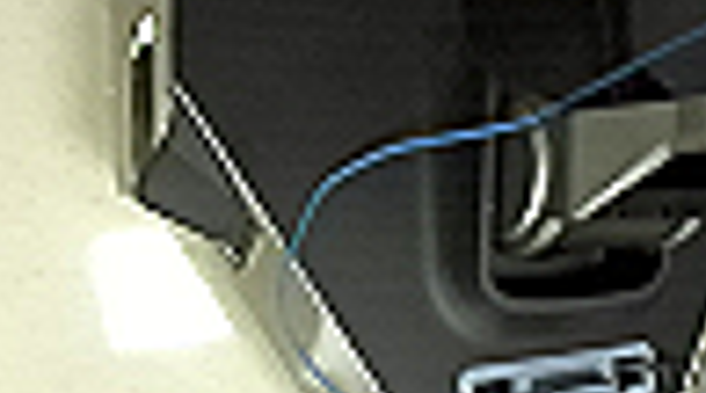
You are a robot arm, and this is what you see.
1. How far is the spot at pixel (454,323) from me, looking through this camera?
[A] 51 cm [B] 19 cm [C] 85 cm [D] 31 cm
A
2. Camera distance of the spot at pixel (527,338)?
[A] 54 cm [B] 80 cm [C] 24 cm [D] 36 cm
A
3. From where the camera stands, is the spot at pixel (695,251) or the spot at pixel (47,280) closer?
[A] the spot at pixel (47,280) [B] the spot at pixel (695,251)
B
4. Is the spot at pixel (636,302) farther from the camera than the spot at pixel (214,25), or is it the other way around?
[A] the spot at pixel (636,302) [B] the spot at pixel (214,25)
A
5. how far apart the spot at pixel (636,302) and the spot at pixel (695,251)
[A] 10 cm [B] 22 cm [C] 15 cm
A
